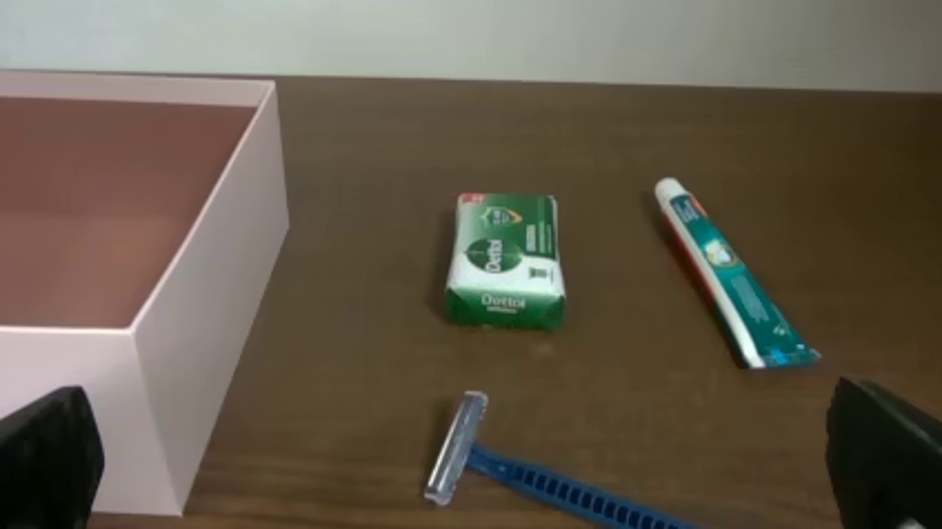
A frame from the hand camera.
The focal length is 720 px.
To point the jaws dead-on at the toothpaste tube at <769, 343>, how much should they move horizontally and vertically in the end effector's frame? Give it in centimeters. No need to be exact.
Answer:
Shift 15 cm right and 15 cm down.
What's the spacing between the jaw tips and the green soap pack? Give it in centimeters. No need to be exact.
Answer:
Close to 25 cm.
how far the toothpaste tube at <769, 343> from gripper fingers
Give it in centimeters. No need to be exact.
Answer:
29 cm away.
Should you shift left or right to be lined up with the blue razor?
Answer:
Confirmed: right.
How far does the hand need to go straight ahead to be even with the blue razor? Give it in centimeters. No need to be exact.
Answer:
The blue razor is 12 cm ahead.
